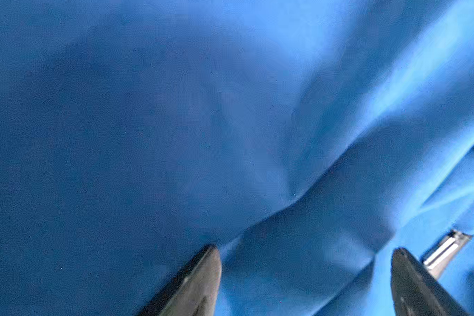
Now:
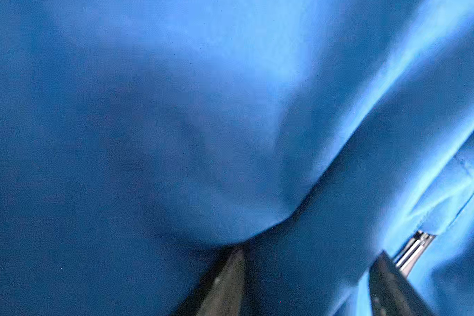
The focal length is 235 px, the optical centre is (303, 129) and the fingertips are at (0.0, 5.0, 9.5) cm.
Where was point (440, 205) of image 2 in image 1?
[473, 205]
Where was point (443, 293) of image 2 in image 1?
out of view
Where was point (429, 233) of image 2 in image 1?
[464, 233]
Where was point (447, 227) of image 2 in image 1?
out of view
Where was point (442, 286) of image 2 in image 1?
out of view
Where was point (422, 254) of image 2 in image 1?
[457, 254]
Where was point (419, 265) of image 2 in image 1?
[454, 264]
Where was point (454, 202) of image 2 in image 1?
out of view
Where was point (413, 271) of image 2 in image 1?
[447, 269]
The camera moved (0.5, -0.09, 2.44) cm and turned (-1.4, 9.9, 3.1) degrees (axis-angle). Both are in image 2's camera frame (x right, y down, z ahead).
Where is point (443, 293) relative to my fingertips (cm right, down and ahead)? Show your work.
Match in image 1: out of view, so can't triangulate
Estimated depth ≈ 12.6 cm
Right of the camera ≈ 7.5 cm
Down from the camera ≈ 8.3 cm
Offset = (right, down, depth) − fingertips = (7.5, 8.3, 12.6) − (0.0, 5.0, 9.5) = (7.5, 3.3, 3.1) cm
Between the fingers? no
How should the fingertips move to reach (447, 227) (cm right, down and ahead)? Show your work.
Match in image 1: out of view, so can't triangulate
Estimated depth ≈ 11.9 cm
Right of the camera ≈ 7.3 cm
Down from the camera ≈ 4.7 cm
Offset = (right, down, depth) − fingertips = (7.3, 4.7, 11.9) − (0.0, 5.0, 9.5) = (7.3, -0.3, 2.4) cm
Between the fingers? no
